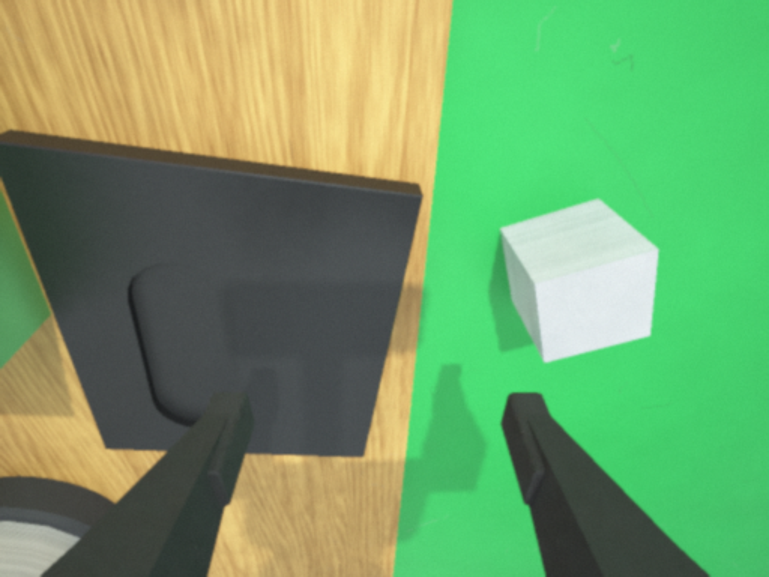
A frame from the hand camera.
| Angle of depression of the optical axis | 54 deg |
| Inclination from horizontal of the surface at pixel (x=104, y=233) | 0 deg |
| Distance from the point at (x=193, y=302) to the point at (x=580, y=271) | 0.137m |
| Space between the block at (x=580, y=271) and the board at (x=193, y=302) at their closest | 0.035m |
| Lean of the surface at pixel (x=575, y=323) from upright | 90 deg |
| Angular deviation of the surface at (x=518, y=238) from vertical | 0 deg |
